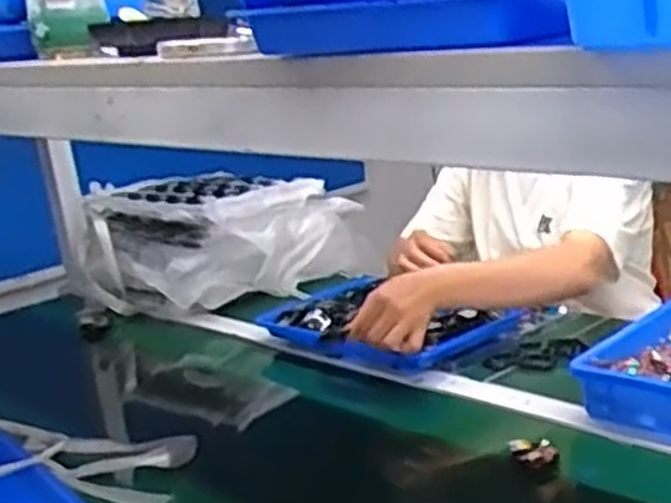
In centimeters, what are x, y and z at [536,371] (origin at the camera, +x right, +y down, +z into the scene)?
(24.3, 14.5, 106.3)

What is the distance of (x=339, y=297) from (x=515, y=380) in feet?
1.059

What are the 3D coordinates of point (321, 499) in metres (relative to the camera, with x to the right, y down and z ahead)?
(-0.022, 0.451, 1.634)

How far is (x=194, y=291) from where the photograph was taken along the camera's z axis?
1373mm

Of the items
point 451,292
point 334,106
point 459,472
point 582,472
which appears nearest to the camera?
point 334,106

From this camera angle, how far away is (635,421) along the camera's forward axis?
885 mm

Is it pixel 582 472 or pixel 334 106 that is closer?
pixel 334 106

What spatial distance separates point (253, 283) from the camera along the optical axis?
1402 mm

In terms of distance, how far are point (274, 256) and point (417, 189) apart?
0.277m

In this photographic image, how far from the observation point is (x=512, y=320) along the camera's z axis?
117.4cm

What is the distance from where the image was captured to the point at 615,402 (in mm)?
899

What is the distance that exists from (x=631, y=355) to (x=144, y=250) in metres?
0.809

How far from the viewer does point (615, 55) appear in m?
0.359

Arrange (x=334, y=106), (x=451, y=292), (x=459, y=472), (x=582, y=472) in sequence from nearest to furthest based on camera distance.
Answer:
(x=334, y=106) → (x=451, y=292) → (x=582, y=472) → (x=459, y=472)

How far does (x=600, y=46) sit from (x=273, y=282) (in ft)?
3.625

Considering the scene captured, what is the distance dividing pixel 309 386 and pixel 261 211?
302 mm

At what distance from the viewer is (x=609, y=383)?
0.898 metres

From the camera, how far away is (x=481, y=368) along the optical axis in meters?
1.076

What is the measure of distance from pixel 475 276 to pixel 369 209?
488 millimetres

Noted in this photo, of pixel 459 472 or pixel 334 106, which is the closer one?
pixel 334 106

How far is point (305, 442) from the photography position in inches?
60.75

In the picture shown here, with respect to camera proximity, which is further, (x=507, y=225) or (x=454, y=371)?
(x=507, y=225)

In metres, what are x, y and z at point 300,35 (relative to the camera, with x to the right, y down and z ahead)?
(-0.017, -0.114, 0.498)
